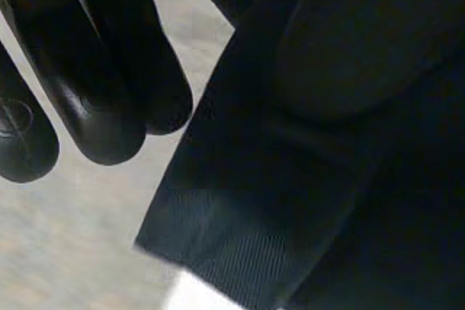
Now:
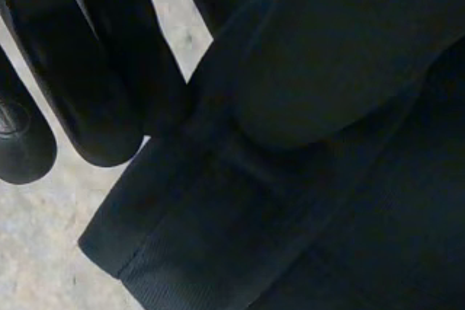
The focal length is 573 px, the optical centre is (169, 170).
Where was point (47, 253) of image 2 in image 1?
[75, 202]
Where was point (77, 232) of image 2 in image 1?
[101, 175]
